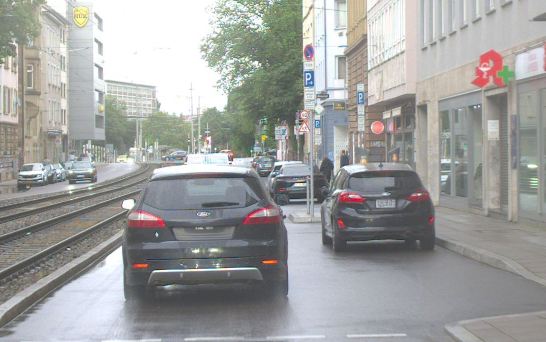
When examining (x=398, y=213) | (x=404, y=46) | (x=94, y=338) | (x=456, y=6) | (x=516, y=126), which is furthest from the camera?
(x=404, y=46)

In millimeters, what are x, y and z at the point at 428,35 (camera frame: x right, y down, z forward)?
(4857, -4211, 51603)

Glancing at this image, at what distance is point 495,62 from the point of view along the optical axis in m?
38.4

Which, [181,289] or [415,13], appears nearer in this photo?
[181,289]

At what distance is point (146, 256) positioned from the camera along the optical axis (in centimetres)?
1683

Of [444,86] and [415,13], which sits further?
[415,13]

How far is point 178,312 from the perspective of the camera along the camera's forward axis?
53.7 ft

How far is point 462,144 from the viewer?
4616 cm

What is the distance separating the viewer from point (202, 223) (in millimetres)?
16681

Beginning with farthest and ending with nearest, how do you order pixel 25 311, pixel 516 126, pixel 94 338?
1. pixel 516 126
2. pixel 25 311
3. pixel 94 338

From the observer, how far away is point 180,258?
55.2 feet

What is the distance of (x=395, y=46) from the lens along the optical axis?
60.0m

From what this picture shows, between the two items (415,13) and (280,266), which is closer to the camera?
(280,266)

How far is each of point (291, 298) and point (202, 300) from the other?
960 mm

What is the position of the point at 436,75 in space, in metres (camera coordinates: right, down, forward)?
(4.99, -2.88, 50.23)

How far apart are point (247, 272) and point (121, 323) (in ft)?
5.63

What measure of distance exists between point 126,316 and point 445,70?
3300 cm

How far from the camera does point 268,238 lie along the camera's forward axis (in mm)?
16792

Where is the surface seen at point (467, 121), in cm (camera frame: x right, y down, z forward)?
(508, -127, 4317)

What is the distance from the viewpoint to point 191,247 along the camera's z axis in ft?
55.3

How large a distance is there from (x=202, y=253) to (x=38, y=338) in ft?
10.6

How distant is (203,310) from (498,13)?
23.1m

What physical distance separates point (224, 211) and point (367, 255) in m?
9.05
